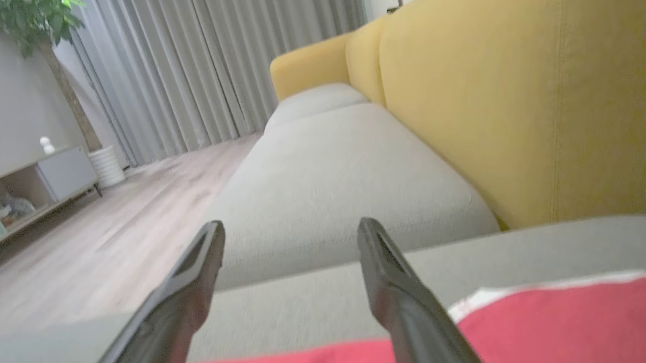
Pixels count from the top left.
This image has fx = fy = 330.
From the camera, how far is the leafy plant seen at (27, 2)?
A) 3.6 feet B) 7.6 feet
B
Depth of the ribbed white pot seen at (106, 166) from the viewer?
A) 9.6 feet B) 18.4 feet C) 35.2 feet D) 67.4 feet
A
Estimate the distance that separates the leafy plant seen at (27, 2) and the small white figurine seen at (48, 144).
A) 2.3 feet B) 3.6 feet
B
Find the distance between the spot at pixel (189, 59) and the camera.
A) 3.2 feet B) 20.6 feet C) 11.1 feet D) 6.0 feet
C
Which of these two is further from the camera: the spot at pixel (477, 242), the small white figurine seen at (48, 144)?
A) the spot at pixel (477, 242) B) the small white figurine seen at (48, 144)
B
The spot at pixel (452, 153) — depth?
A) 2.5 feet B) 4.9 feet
A
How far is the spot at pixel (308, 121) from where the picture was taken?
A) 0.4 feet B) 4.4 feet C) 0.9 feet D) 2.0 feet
B
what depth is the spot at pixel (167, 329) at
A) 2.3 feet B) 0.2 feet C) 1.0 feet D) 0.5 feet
B
